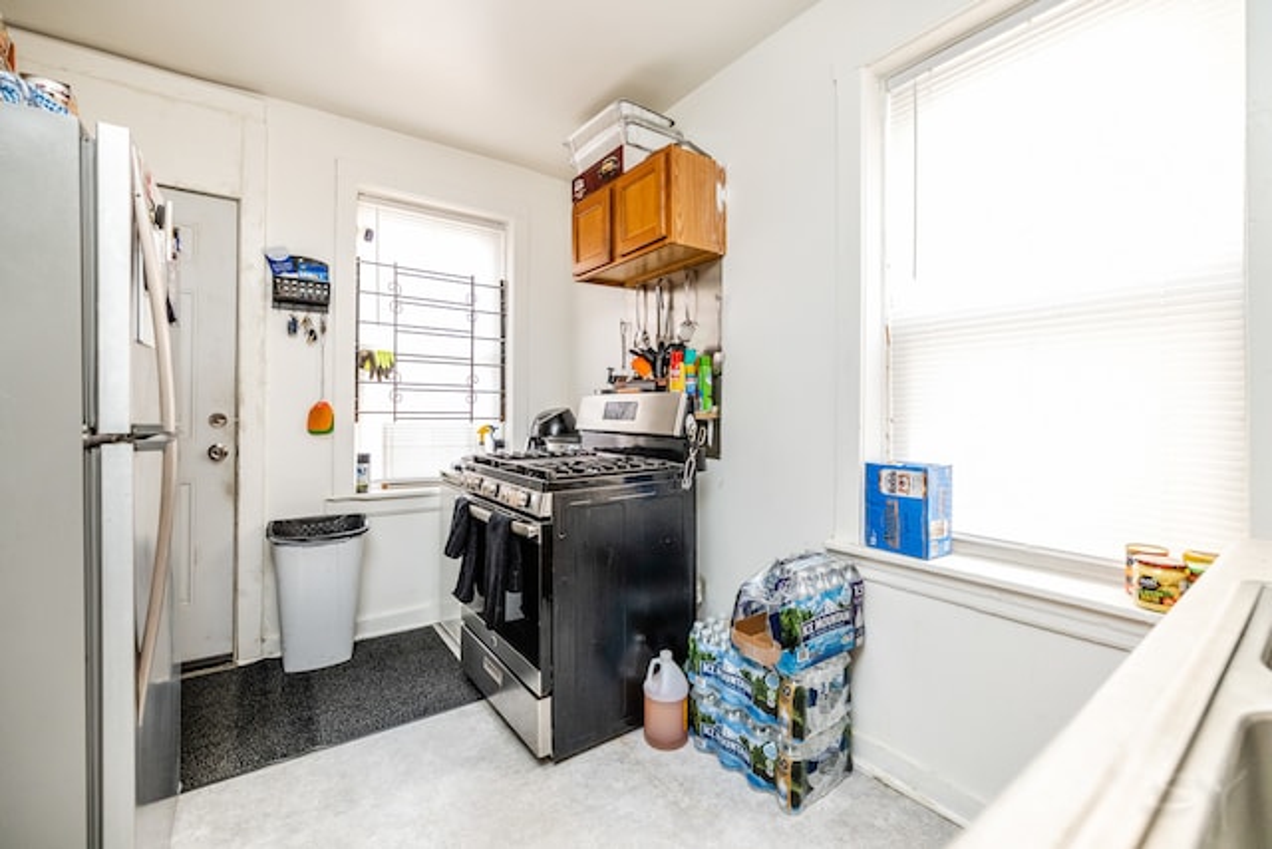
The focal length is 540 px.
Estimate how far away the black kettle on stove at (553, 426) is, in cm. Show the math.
Edges: (527, 439), (580, 439)
Actual size: about 29.8 cm
Apparent size = 580 - 527 = 53 px
Depth = focal length * actual size / apparent size = 540 * 29.8 / 53 = 303.6 cm
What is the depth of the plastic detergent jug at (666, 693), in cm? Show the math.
Edges: (666, 649), (666, 750)
Actual size: about 37.2 cm
Apparent size = 750 - 649 = 101 px
Depth = focal length * actual size / apparent size = 540 * 37.2 / 101 = 198.9 cm
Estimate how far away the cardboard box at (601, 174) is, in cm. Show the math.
Edges: (571, 195), (625, 157)
Actual size: about 32.3 cm
Apparent size = sqrt((625 - 571)^2 + (195 - 157)^2) = 66 px
Depth = focal length * actual size / apparent size = 540 * 32.3 / 66 = 264.3 cm
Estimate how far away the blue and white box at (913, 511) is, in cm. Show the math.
Edges: (909, 462), (909, 557)
Actual size: about 31.0 cm
Apparent size = 557 - 462 = 95 px
Depth = focal length * actual size / apparent size = 540 * 31.0 / 95 = 176.2 cm
